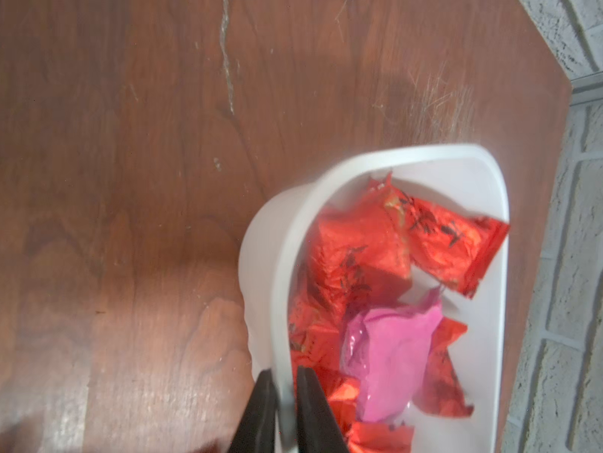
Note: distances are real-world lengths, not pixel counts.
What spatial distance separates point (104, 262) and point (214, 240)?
0.048m

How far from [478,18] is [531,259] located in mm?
300

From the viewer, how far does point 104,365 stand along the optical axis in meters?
0.109

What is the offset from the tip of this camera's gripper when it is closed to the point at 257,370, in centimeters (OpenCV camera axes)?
(-2.1, 2.5, 5.0)

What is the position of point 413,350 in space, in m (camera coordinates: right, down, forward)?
(0.070, 0.072, 0.161)

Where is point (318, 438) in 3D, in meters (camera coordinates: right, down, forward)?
(0.004, 0.048, 0.060)

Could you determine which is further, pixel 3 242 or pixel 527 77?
pixel 527 77

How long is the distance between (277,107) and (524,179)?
0.354m

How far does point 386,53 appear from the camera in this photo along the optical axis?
19.0 centimetres

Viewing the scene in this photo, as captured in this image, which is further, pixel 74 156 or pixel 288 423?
pixel 74 156

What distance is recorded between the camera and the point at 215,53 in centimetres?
12.6

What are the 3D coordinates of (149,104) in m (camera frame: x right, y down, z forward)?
(-0.069, -0.051, 0.112)

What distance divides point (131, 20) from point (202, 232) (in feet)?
0.298

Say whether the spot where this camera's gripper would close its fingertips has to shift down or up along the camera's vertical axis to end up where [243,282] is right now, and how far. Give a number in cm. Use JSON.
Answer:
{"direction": "up", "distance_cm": 2.4}

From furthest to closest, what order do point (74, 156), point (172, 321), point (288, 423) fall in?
point (172, 321) > point (74, 156) > point (288, 423)

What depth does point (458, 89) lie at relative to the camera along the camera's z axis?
0.244m

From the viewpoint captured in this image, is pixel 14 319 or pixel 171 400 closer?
pixel 14 319

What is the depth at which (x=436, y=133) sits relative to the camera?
0.232 m

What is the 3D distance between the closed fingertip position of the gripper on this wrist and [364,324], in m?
0.053

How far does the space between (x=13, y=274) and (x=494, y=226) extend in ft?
0.742

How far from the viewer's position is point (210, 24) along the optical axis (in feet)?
0.405

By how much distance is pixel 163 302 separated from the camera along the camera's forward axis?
121 mm

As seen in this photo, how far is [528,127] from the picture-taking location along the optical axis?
0.334m

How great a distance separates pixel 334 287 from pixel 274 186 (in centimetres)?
6.4

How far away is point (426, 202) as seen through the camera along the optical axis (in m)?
0.148

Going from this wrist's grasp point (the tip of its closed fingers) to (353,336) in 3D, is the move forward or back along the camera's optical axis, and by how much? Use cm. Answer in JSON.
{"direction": "forward", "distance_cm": 3.5}

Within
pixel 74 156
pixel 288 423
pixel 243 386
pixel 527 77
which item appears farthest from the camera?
pixel 527 77
